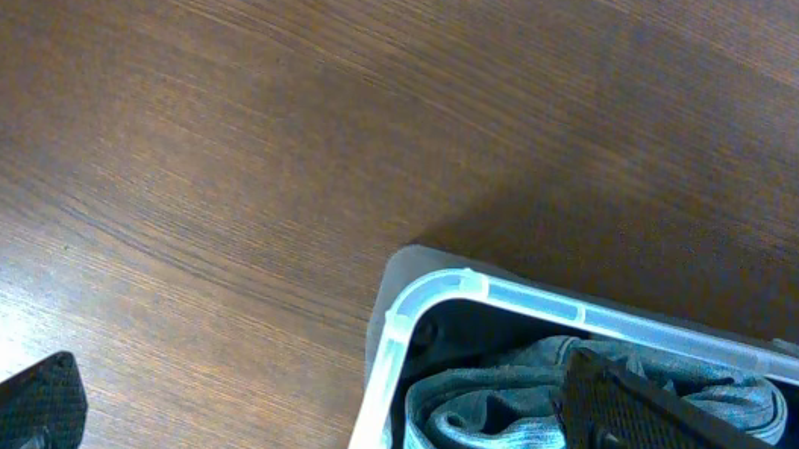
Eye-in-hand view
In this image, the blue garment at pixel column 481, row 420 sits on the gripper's right.
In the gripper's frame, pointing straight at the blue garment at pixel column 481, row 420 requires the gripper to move down.
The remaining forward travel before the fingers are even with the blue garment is 0.08 meters.
